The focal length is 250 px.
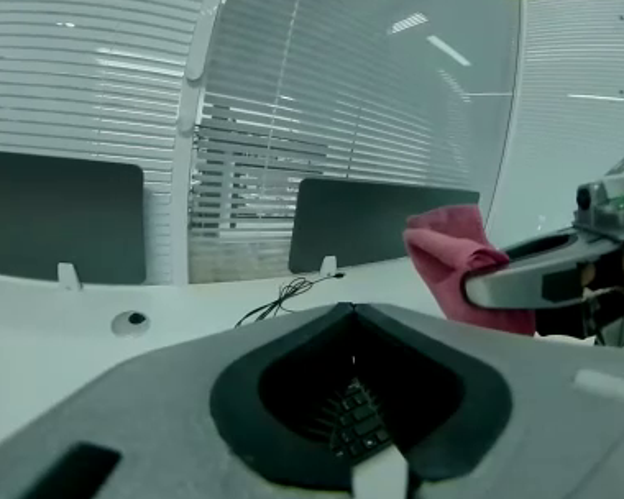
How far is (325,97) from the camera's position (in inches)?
19.83

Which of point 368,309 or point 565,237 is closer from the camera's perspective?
point 368,309

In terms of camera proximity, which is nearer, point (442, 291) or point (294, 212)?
point (442, 291)

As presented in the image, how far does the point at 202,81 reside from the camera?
39.5 centimetres

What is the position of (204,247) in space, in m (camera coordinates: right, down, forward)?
(-0.235, 0.001, 0.541)

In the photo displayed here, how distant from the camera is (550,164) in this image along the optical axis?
0.728m

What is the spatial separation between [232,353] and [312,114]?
1.810ft

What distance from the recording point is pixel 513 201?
3.007ft

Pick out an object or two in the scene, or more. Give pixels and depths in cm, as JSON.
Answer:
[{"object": "pink cloth", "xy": [450, 255], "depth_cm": 14.4}]

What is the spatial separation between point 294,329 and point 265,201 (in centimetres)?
49.4

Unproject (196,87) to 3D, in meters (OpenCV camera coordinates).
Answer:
(-0.224, -0.280, 0.378)

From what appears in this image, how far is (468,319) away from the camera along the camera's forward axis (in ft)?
0.533

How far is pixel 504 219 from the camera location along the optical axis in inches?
37.98

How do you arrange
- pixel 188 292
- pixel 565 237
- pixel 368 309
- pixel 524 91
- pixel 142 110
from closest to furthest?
1. pixel 368 309
2. pixel 565 237
3. pixel 142 110
4. pixel 188 292
5. pixel 524 91

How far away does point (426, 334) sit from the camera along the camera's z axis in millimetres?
82

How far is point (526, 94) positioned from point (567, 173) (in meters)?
0.429

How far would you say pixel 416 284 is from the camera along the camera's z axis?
0.667 metres

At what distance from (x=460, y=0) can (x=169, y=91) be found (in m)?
0.979
